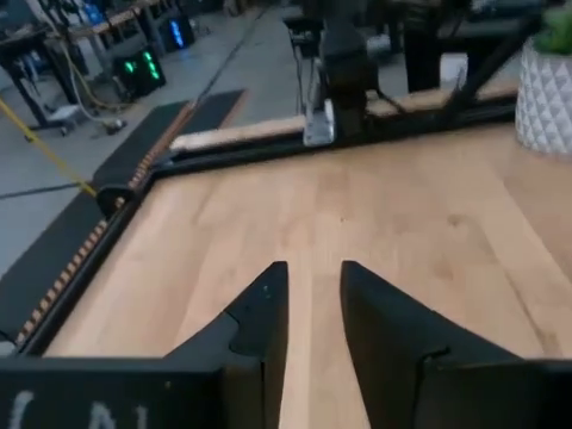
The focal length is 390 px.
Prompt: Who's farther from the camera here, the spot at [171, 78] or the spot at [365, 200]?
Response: The spot at [171, 78] is deeper.

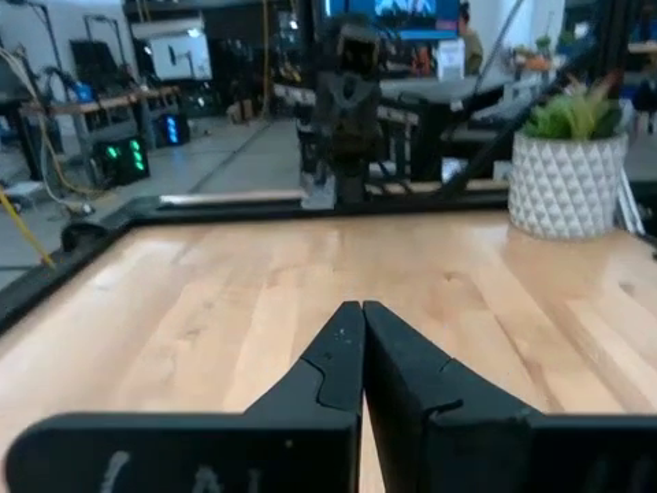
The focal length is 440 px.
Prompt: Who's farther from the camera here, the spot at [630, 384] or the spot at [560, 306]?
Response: The spot at [560, 306] is deeper.

